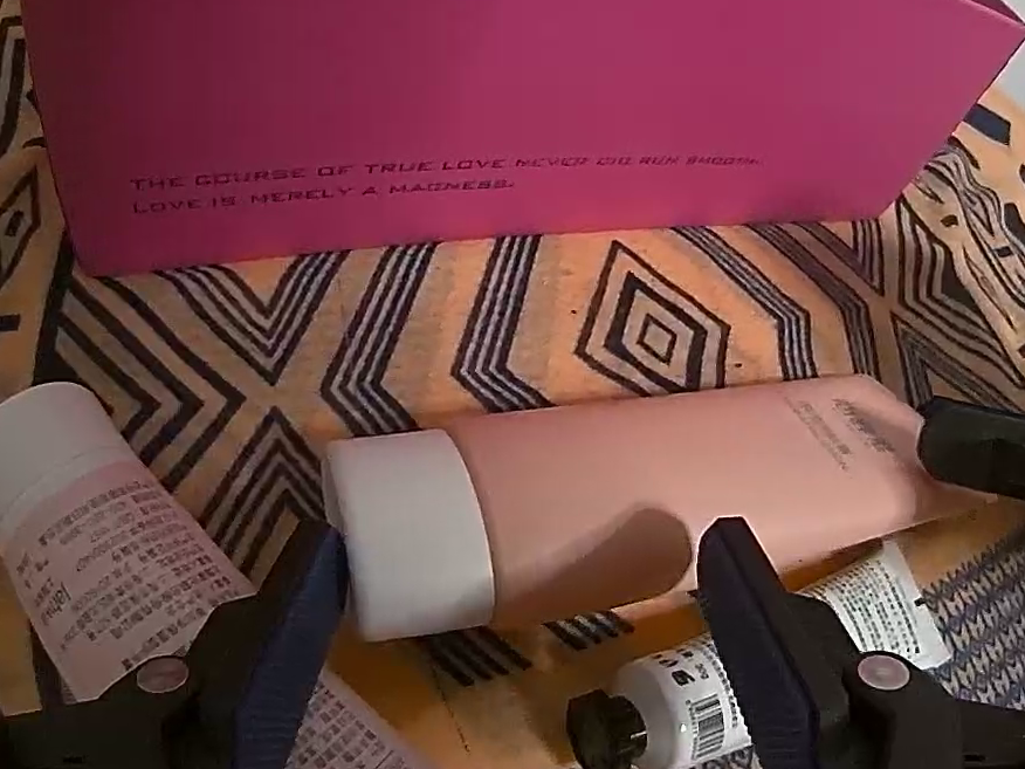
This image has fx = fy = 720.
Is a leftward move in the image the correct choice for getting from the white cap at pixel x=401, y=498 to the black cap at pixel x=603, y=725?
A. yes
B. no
B
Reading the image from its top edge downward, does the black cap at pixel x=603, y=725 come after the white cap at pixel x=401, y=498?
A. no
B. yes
B
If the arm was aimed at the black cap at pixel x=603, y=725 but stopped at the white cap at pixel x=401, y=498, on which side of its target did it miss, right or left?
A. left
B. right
A
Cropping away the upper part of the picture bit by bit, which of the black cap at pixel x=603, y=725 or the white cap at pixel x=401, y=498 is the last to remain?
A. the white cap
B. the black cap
B
